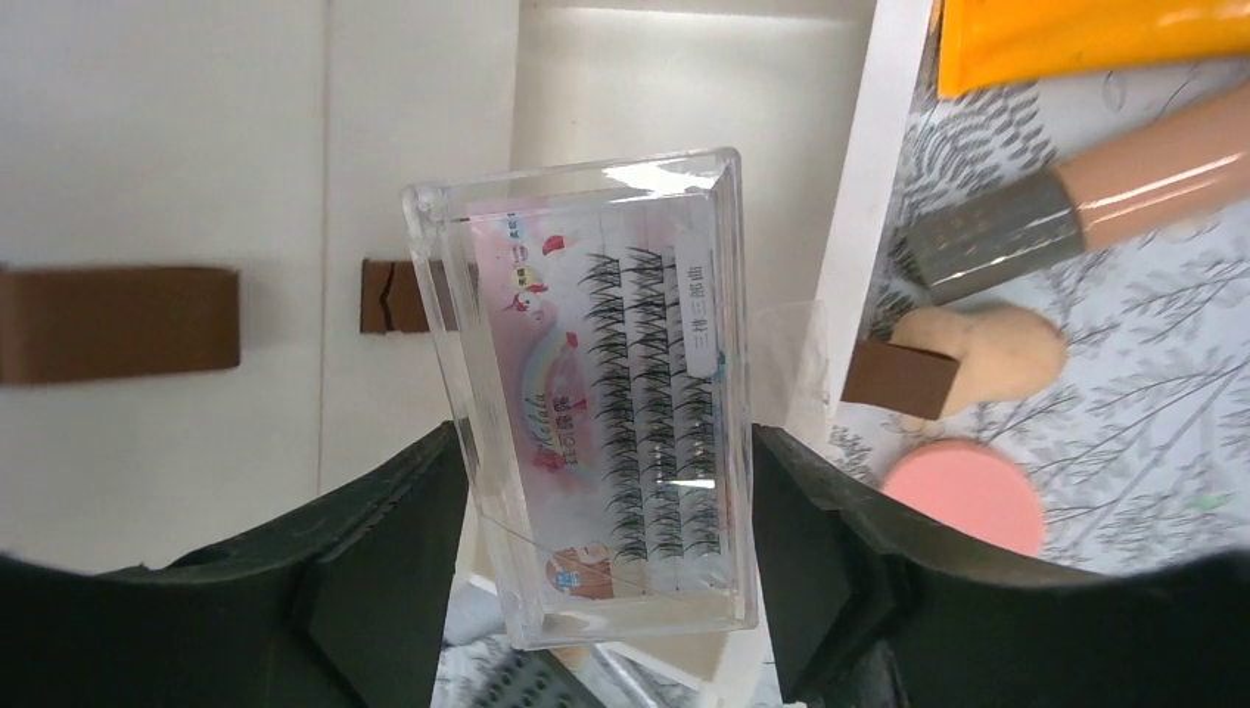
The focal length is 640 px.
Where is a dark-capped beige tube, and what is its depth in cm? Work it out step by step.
Pixel: (1160, 176)
Endpoints: (1074, 158), (1111, 245)
Span in pixels = √((1111 − 1074)² + (245 − 158)²) = 95 px
Real span ≈ 2.9 cm
Depth = focal length × real span ÷ span in pixels = 640 × 2.9 ÷ 95 = 19.5 cm
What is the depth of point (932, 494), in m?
0.233
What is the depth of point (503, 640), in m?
0.354
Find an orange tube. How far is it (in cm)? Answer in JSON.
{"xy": [1013, 40], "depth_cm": 20.4}
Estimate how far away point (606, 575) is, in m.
0.141
